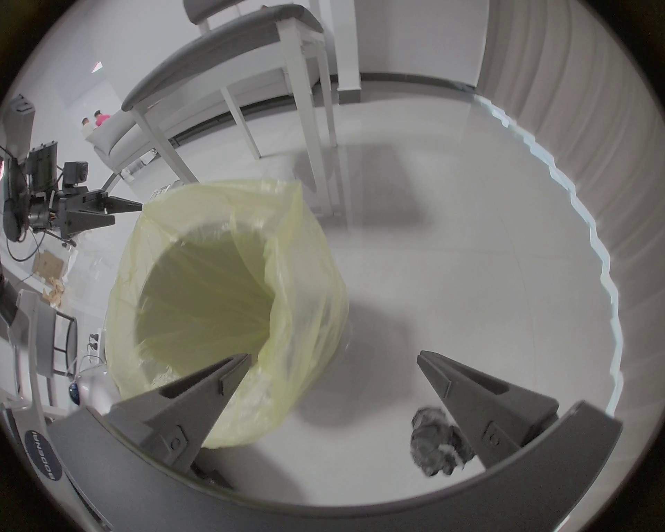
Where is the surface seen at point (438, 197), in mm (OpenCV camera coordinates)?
(307, -201, 454)

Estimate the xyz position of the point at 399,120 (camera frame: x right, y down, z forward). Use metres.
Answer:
(0.331, -0.718, 0.697)

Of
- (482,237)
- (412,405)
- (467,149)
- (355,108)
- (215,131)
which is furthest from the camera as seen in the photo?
(215,131)

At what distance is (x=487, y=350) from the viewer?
27.7 cm

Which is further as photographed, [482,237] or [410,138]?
[410,138]

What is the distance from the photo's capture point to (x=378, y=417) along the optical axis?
0.873 ft

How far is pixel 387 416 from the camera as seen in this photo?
0.868 feet

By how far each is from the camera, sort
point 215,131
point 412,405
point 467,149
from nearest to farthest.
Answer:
point 412,405 → point 467,149 → point 215,131

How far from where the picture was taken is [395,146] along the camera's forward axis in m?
0.589

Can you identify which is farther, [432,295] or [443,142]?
[443,142]

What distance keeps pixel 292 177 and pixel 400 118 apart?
0.653 metres

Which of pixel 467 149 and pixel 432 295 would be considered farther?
pixel 467 149

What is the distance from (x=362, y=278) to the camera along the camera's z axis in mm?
385

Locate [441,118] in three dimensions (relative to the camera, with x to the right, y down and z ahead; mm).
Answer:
(586, -796, 696)

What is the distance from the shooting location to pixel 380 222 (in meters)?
0.441

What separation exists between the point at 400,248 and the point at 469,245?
18.6cm

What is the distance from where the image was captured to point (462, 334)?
0.303 meters

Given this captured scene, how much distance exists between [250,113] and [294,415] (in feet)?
5.685

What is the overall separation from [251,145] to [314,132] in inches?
20.87

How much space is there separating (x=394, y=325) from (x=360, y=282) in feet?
0.376

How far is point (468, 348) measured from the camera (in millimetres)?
289

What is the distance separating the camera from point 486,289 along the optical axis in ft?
1.083

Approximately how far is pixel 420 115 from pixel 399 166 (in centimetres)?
56.6
